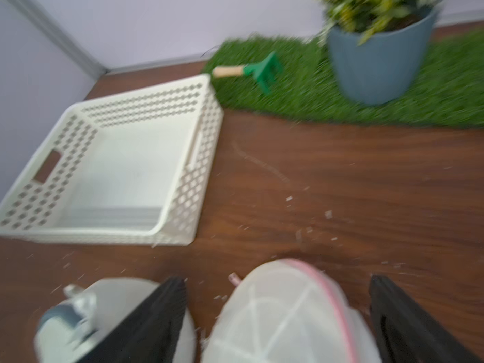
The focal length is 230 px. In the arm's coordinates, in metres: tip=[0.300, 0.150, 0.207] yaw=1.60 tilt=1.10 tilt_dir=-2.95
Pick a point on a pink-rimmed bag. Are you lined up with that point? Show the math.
Pink-rimmed bag: pixel (287, 315)
Going straight down, the gripper lands at: (316, 314)
Gap right in the image ≈ -0.027 m
Gap up in the image ≈ -0.001 m
Image right, in the arm's axes = (cos(yaw), sin(yaw)) = (cos(1.60), sin(1.60)) = (-0.029, 1.000)
Image up, in the arm's axes = (-sin(yaw), cos(yaw)) = (-1.000, -0.029)
Move = gap right × image right + gap up × image up = -0.027 × (-0.029, 1.000) + (-0.001) × (-1.000, -0.029) = (0.002, -0.027) m
New position = tip + move = (0.300, 0.150) + (0.002, -0.027) = (0.302, 0.123) m
Distance to move = √(0.002² + (-0.027)²) = 0.027 m
Lined up (within 0.02 m)? 0.027 ≥ 0.02, so no
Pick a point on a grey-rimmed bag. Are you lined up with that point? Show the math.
Grey-rimmed bag: pixel (120, 294)
Going straight down, the gripper lands at: (316, 314)
Gap right in the image ≈ -0.181 m
Gap up in the image ≈ 0.013 m
Image right, in the arm's axes = (cos(yaw), sin(yaw)) = (cos(1.60), sin(1.60)) = (-0.029, 1.000)
Image up, in the arm's axes = (-sin(yaw), cos(yaw)) = (-1.000, -0.029)
Move = gap right × image right + gap up × image up = -0.181 × (-0.029, 1.000) + 0.013 × (-1.000, -0.029) = (-0.008, -0.181) m
New position = tip + move = (0.300, 0.150) + (-0.008, -0.181) = (0.292, -0.031) m
Distance to move = √((-0.008)² + (-0.181)²) = 0.181 m
Lined up (within 0.02 m)? 0.181 ≥ 0.02, so no
